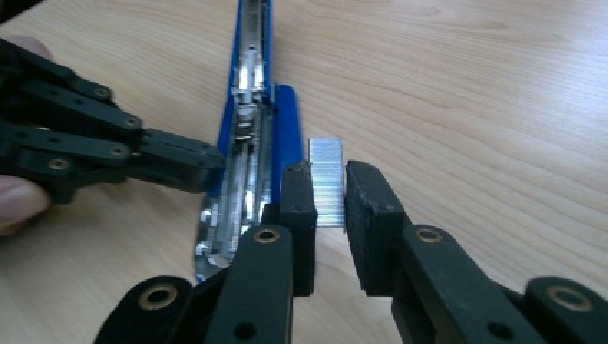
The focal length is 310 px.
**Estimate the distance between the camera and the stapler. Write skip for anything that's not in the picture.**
roughly 19.0 cm

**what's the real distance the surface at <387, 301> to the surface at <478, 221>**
roughly 6.0 cm

